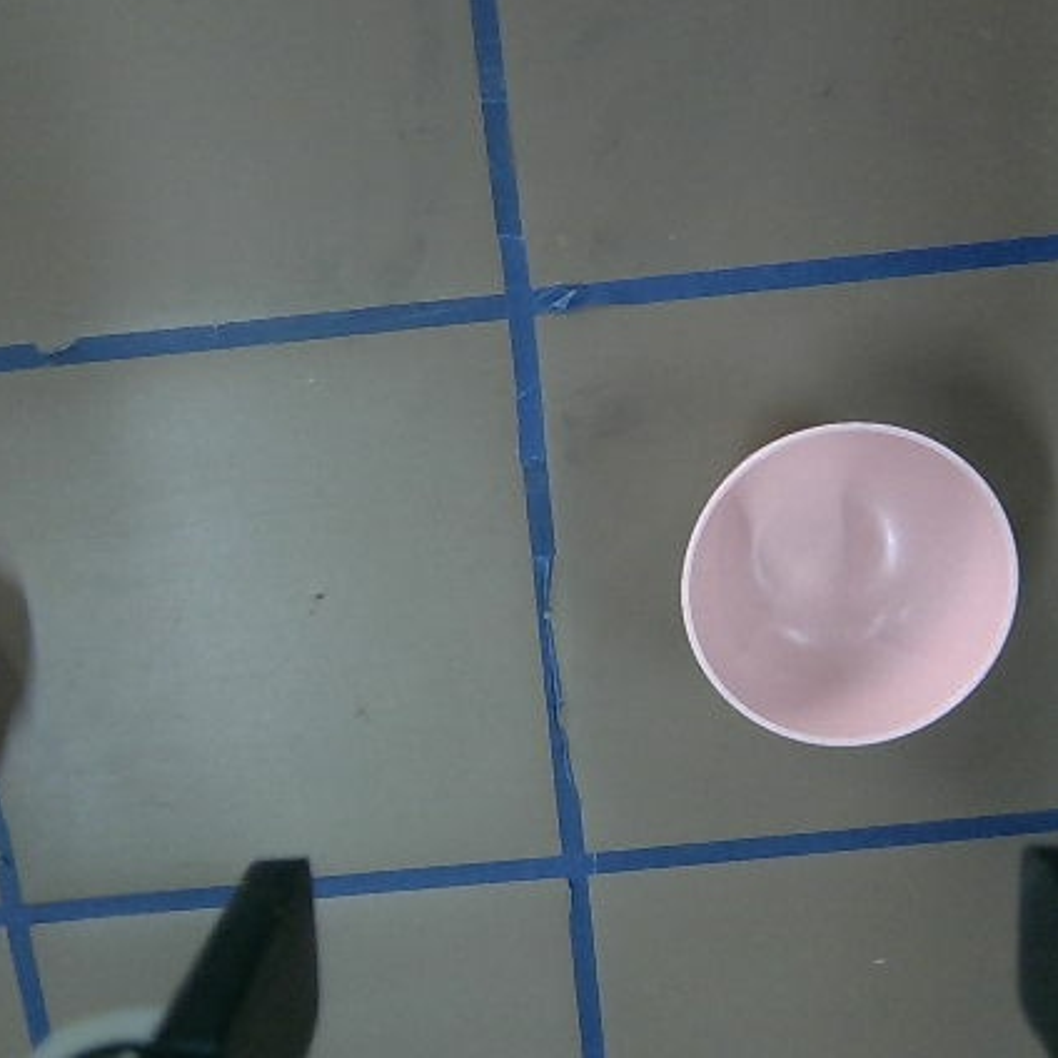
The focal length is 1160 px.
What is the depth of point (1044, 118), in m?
0.432
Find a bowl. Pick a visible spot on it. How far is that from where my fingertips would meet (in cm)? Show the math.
Where the fingertips would meet: at (660, 880), depth ≈ 16.0 cm
Bowl: at (849, 582), depth ≈ 46.2 cm
Ahead = object depth - fingertip depth = 46.2 - 16.0 = 30.2 cm
Right of the fingertips ≈ 9.8 cm
Down from the fingertips ≈ -1.0 cm
Distance = sqrt(ahead^2 + right^2 + down^2) = sqrt(30.2^2 + 9.8^2 + (-1.0)^2) = 31.8 cm
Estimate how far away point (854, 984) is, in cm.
50.3
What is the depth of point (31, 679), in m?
0.478
